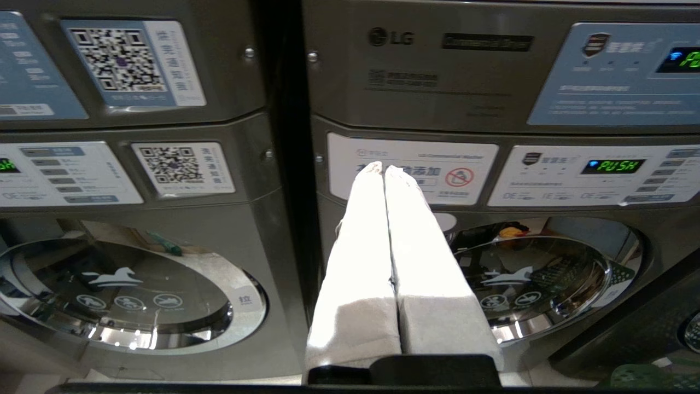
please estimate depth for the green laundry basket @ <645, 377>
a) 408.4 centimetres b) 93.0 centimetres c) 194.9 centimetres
b

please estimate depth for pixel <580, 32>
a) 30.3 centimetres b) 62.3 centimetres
a

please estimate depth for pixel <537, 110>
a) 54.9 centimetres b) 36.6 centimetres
b

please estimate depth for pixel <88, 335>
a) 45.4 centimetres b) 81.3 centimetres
b

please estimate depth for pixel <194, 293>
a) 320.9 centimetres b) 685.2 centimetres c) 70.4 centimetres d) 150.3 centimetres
c

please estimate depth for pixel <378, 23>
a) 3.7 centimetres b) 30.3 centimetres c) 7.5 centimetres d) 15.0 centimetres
b

